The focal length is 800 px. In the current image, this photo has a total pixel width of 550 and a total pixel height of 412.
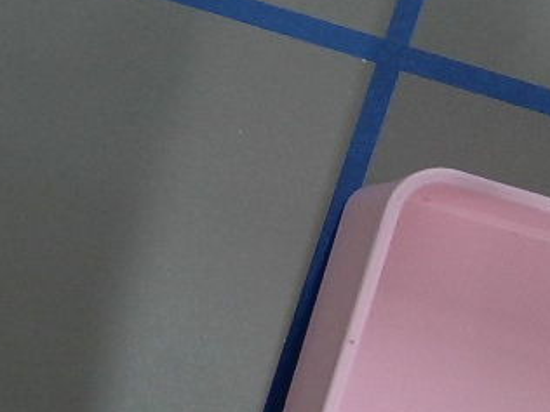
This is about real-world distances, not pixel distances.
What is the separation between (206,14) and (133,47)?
0.107ft

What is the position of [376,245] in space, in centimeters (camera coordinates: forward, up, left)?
(23.3, -1.1, -2.8)

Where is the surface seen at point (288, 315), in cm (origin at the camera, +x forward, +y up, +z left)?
(33.6, -4.5, -0.5)

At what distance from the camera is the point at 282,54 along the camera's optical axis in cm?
32.7

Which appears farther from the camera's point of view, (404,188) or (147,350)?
(147,350)

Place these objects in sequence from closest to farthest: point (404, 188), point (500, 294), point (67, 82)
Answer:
point (404, 188) → point (67, 82) → point (500, 294)

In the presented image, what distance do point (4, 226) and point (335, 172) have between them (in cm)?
13.8

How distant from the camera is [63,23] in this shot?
31.7 centimetres

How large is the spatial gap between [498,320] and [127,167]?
162 millimetres

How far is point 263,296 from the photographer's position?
334mm

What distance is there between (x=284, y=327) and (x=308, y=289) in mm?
19

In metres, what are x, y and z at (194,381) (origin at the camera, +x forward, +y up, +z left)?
(0.335, -0.073, 0.034)

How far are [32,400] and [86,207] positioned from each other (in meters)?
0.084

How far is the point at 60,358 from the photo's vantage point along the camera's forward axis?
0.329m

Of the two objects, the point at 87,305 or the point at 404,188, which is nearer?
the point at 404,188

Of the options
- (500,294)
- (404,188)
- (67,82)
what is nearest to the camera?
(404,188)

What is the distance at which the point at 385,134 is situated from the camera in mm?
333

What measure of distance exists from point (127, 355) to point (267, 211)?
0.083 m

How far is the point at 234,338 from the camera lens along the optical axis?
0.335 metres

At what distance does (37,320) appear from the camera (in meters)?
0.326

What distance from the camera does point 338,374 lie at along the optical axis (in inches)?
9.24

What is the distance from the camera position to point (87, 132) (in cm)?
32.2
